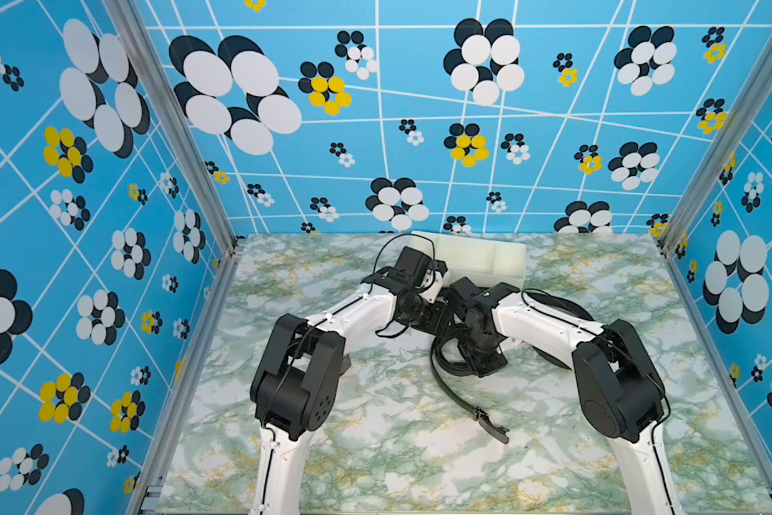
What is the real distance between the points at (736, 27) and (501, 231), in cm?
63.1
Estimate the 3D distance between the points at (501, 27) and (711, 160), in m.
0.58
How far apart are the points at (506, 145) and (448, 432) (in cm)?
64.2
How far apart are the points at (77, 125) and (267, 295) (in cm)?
51.0
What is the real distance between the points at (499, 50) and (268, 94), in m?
0.48
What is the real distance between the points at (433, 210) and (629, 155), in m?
0.49
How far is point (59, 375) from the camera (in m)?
0.70
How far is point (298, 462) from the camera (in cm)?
62.4
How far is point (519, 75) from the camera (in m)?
0.93
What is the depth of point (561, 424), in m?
0.91
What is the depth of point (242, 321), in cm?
107.1
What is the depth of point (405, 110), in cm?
98.2
